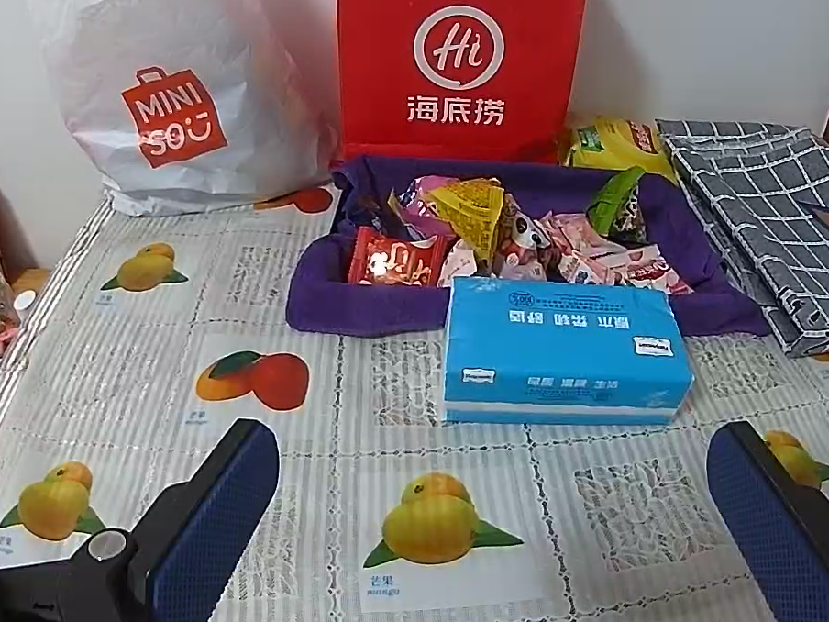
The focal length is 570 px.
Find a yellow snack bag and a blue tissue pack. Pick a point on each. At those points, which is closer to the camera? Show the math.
Yellow snack bag: at (469, 206), depth ≈ 42.7 cm
Blue tissue pack: at (530, 351), depth ≈ 33.4 cm
Depths: 33.4 < 42.7
Closer to the camera: blue tissue pack
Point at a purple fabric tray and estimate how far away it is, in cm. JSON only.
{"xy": [321, 301], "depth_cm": 39.8}
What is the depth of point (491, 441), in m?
0.348
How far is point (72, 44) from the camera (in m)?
0.370
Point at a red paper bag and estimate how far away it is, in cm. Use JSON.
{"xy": [458, 16], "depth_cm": 47.9}
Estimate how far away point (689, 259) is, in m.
0.484
